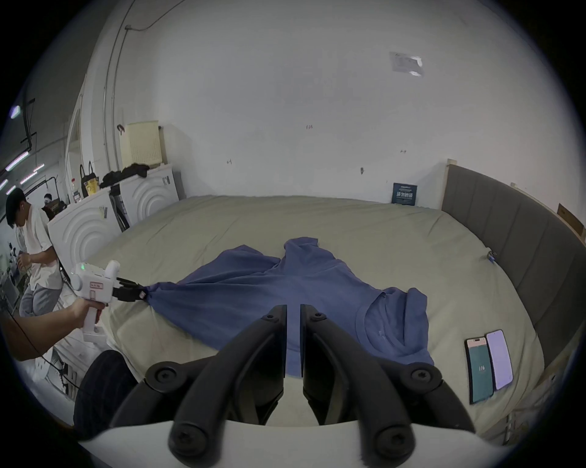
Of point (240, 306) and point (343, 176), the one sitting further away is point (343, 176).
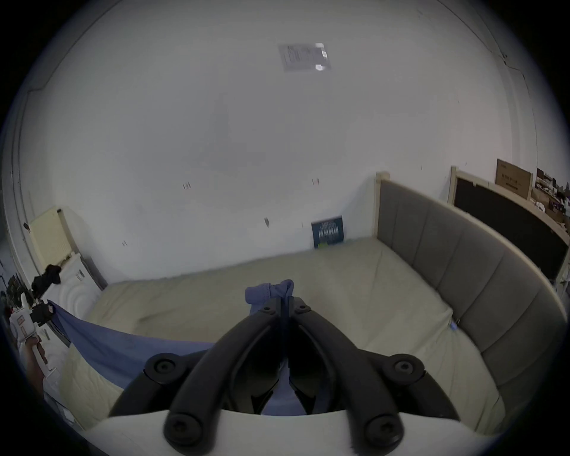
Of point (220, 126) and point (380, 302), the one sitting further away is point (220, 126).
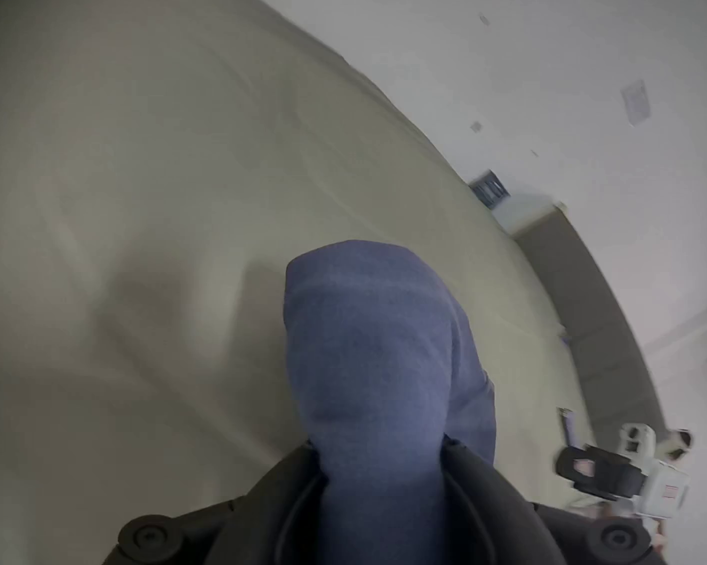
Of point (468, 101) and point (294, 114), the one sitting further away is point (468, 101).
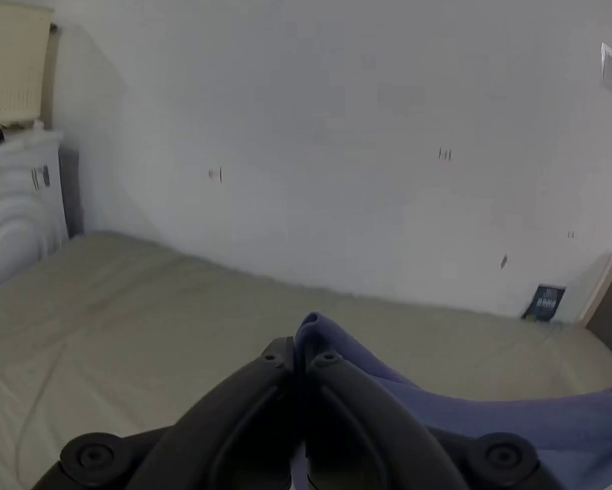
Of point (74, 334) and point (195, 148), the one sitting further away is point (195, 148).
